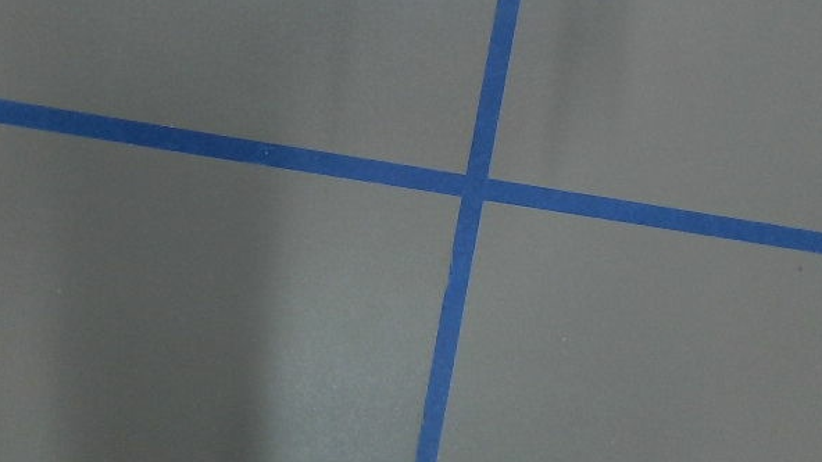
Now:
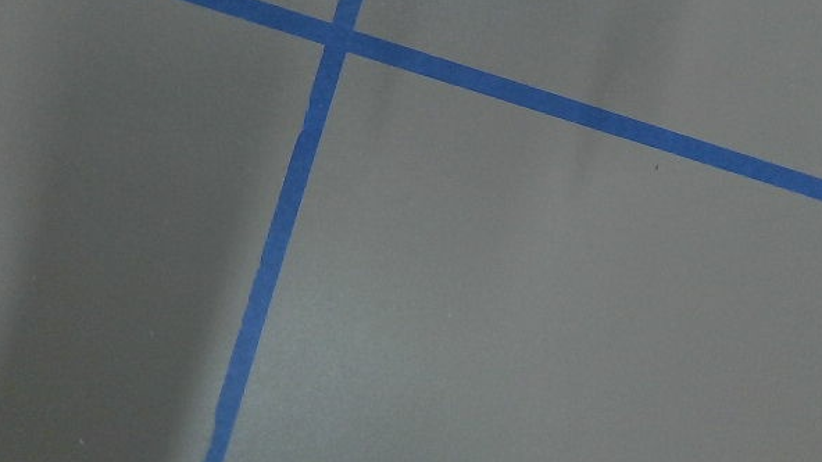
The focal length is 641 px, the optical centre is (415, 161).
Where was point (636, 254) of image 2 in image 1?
[790, 355]
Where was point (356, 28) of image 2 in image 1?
[490, 175]
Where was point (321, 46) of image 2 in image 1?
[459, 197]
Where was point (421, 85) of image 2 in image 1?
[561, 221]
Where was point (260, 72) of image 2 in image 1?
[402, 233]
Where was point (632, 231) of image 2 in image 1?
[783, 333]
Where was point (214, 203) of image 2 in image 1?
[373, 366]
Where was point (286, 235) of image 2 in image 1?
[446, 387]
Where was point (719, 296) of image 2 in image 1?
out of view
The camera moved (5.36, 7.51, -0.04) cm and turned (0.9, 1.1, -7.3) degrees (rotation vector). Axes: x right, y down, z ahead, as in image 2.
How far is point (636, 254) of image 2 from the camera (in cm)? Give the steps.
In image 1: (790, 355)
Lens distortion: small
Without the rotation = (790, 355) rotated by (-0.9, -1.1, 7.3) degrees = (748, 409)
Disparity in y = 409 - 254 = 155 px
Pixels from centre = 409 - 161 = 248 px
Depth = (focal length * move down - pixels from centre * move ahead) / disparity = (641 * 7.51 - 248 * (-0.04)) / 155 = (4813.91 - (-9.92)) / 155 = 4823.83 / 155 = 31.1 cm
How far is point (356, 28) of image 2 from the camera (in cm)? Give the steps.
In image 1: (490, 175)
Lens distortion: small
Without the rotation = (490, 175) rotated by (-0.9, -1.1, 7.3) degrees = (475, 194)
Disparity in y = 194 - 28 = 166 px
Pixels from centre = 194 - 161 = 33 px
Depth = (focal length * move down - pixels from centre * move ahead) / disparity = (641 * 7.51 - 33 * (-0.04)) / 166 = (4813.91 - (-1.32)) / 166 = 4815.23 / 166 = 29.0 cm
